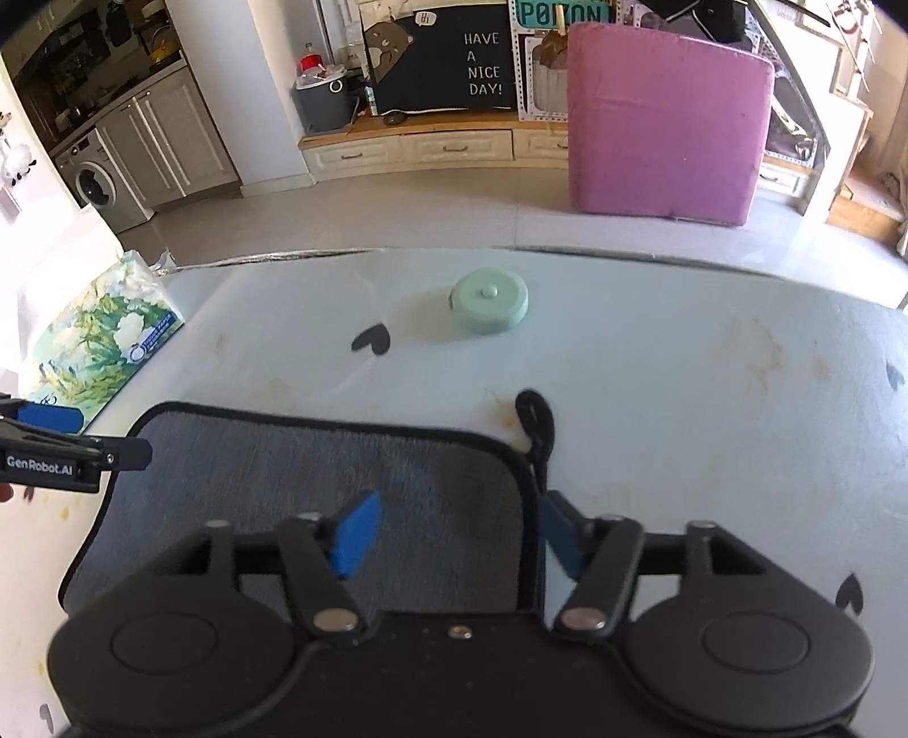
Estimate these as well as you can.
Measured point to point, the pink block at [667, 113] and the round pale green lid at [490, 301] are 136.7 cm apart.
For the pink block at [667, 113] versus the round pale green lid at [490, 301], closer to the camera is the round pale green lid.
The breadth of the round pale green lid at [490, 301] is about 5.0 cm.
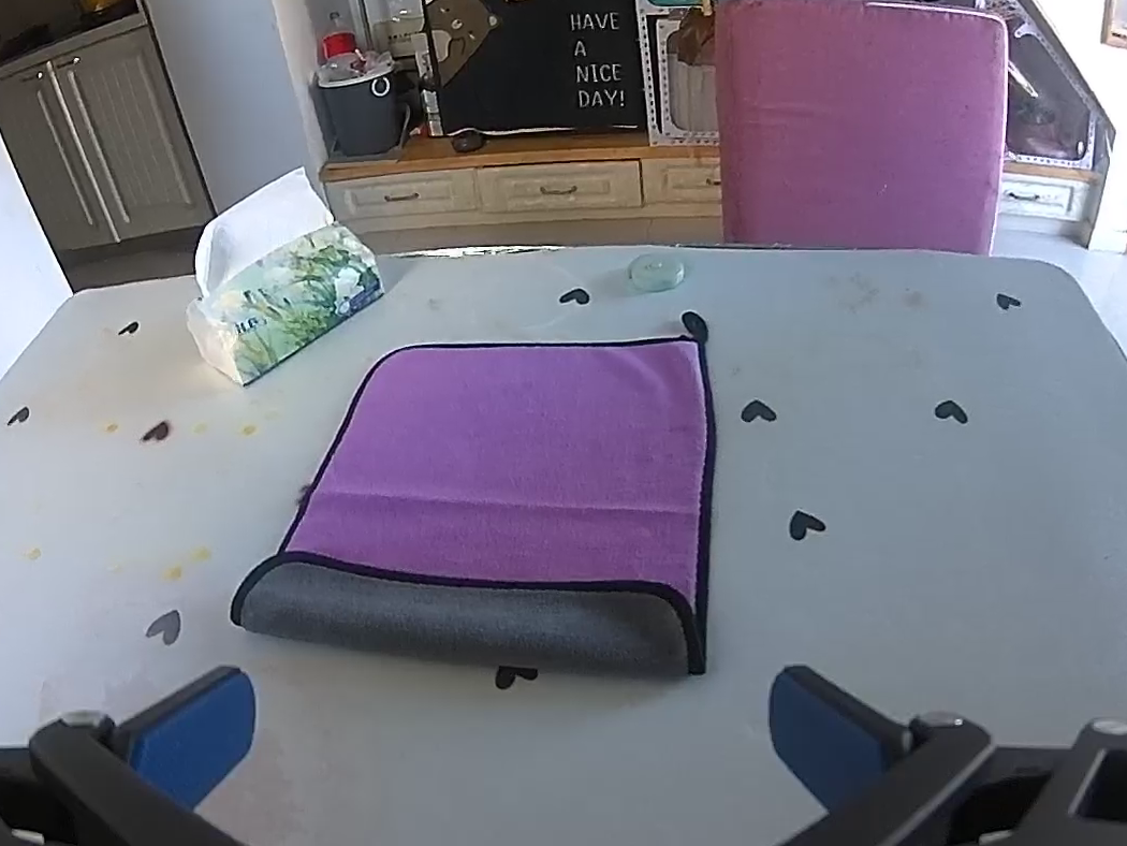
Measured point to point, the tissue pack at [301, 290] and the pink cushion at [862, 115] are 159.5 cm apart.
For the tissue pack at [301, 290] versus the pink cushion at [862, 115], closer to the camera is the tissue pack.
